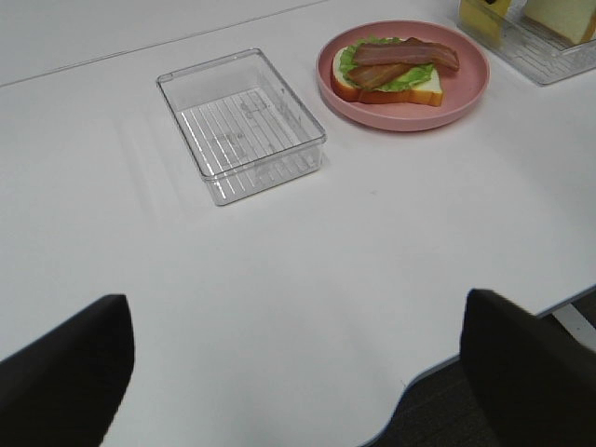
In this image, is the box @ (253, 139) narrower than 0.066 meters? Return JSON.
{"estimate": false}

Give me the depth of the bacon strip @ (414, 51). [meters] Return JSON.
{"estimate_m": 0.568}

